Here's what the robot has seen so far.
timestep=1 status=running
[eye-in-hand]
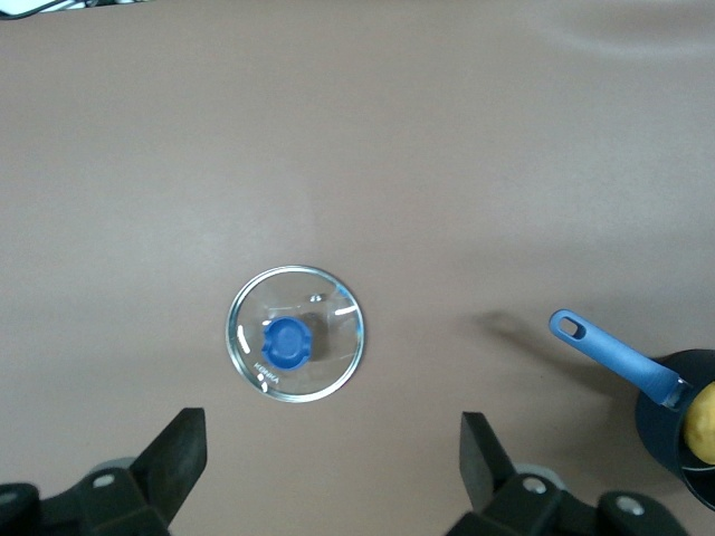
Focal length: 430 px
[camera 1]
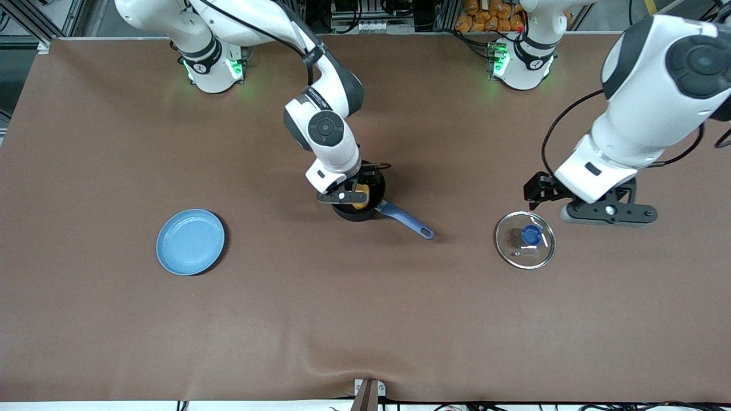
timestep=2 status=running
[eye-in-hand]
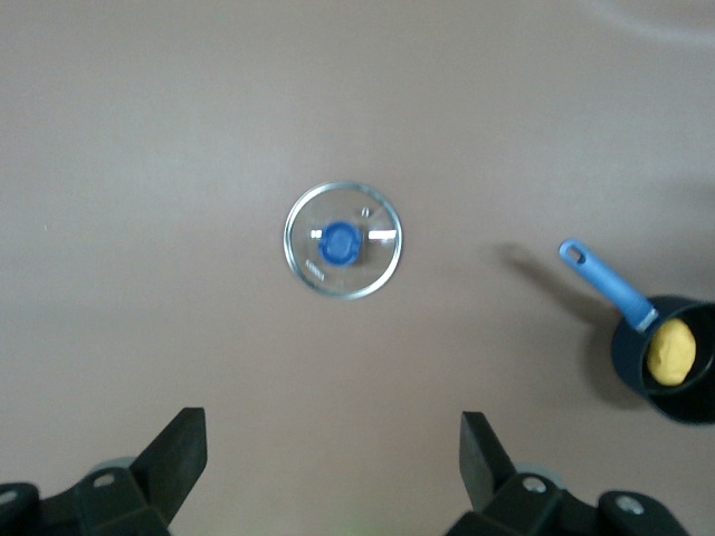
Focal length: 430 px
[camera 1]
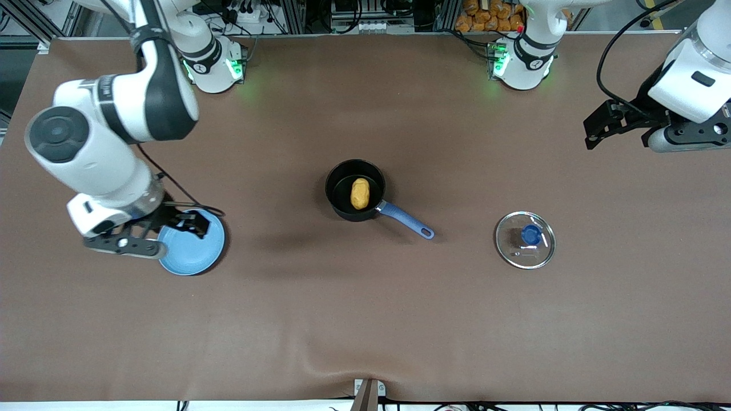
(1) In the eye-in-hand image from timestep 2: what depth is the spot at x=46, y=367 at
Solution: 0.686 m.
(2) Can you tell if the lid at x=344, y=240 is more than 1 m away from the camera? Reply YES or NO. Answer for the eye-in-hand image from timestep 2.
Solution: NO
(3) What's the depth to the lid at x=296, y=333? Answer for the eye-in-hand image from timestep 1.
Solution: 0.492 m or so.
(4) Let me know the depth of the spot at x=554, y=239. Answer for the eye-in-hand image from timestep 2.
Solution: About 0.633 m.
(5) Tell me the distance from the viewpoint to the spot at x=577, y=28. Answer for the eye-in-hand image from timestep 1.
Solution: It's roughly 0.507 m from the lens.
